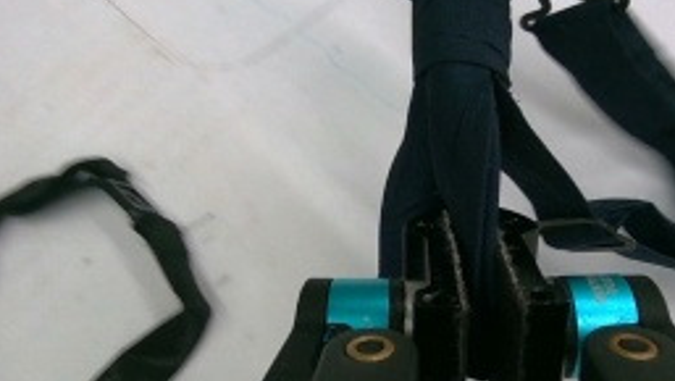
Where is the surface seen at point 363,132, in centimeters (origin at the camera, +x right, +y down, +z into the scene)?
(0.9, -1.9, 18.8)

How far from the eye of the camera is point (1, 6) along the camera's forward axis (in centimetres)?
24.6

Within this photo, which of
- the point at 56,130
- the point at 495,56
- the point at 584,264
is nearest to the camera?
the point at 495,56

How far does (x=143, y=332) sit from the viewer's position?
0.558 feet

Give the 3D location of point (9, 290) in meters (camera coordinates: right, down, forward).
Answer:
(-0.099, 0.031, 0.185)

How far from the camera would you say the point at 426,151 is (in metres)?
0.097

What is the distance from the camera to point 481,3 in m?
0.099

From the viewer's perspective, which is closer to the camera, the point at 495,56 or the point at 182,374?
the point at 495,56

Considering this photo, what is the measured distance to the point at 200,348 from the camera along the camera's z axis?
165 mm

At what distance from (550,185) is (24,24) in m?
0.217

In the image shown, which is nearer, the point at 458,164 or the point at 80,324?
the point at 458,164

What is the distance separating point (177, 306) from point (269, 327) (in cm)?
2.9

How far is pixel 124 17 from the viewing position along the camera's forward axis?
23.1 cm

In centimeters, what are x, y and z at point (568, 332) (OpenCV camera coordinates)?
(3.2, 2.0, 7.5)

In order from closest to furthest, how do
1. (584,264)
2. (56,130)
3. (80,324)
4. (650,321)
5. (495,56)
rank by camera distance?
(650,321), (495,56), (584,264), (80,324), (56,130)

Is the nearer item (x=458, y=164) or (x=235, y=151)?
(x=458, y=164)

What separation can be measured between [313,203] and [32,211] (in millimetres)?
92

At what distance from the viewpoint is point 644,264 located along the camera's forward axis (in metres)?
0.151

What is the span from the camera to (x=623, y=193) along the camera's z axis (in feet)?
0.531

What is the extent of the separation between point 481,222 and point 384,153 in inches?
3.77

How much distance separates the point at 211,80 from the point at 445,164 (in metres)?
0.137

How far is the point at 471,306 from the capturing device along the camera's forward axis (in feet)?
0.288

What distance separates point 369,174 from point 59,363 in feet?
0.346
